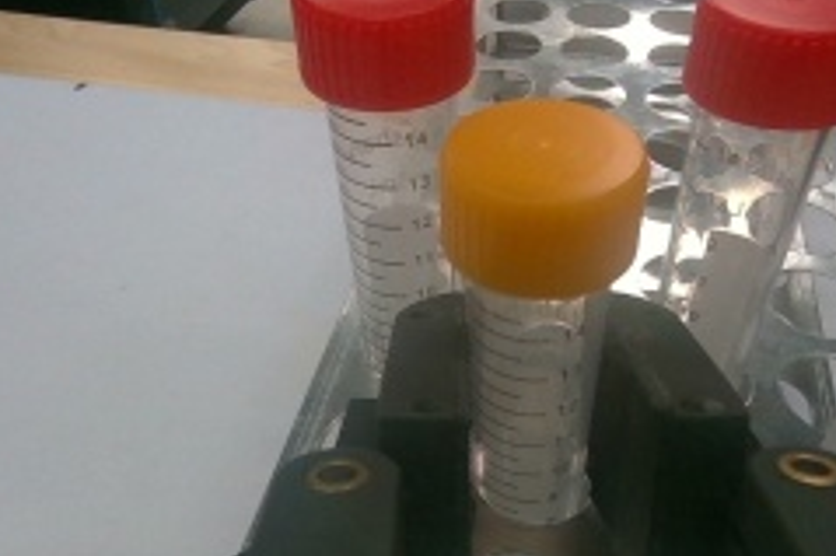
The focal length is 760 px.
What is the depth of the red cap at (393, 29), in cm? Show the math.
True size ≈ 2.0 cm
Edges: (295, 29), (470, 29)
Size in pixels = 470 - 295 = 175 px
Depth = focal length × true size / size in pixels = 760 × 2.0 / 175 = 8.7 cm
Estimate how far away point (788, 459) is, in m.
0.073
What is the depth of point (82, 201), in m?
0.278
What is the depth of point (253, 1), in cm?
195.1
